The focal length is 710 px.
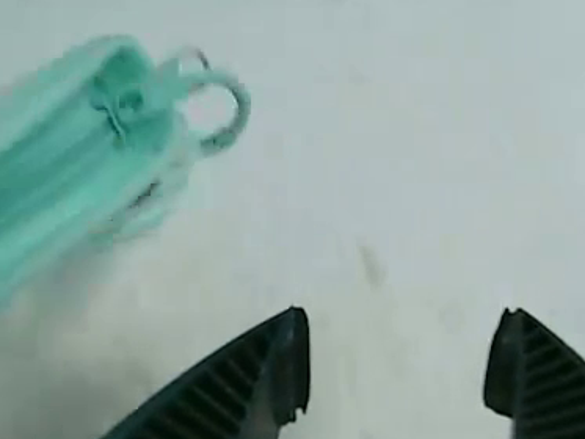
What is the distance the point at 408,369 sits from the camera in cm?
20.2

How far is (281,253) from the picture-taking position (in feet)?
0.74

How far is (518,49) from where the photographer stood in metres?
0.26

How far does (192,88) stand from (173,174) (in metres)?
0.04

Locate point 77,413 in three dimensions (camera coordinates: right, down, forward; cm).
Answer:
(-6.1, 5.5, 20.7)

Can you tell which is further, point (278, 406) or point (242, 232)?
point (242, 232)

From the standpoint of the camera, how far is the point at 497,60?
253 mm

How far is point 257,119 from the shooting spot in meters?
0.25

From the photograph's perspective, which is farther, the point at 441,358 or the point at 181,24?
the point at 181,24

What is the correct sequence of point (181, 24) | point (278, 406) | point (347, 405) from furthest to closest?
point (181, 24), point (347, 405), point (278, 406)

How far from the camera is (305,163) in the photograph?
24.1 cm

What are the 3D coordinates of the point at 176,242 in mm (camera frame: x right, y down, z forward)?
(-37, 7, 231)

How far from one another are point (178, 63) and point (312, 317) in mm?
113

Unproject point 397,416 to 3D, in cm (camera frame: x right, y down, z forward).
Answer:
(2.9, 5.5, 19.5)

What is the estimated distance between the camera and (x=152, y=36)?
10.91 inches

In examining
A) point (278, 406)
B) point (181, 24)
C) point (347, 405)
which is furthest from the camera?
point (181, 24)

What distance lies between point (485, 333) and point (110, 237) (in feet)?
0.40

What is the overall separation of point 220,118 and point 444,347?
11.3 cm

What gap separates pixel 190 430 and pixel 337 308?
11.4 cm

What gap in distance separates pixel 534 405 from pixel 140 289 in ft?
0.49

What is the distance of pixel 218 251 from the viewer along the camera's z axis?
0.749 feet

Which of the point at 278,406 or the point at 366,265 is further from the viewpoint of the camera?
the point at 366,265

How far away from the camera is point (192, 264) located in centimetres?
22.7
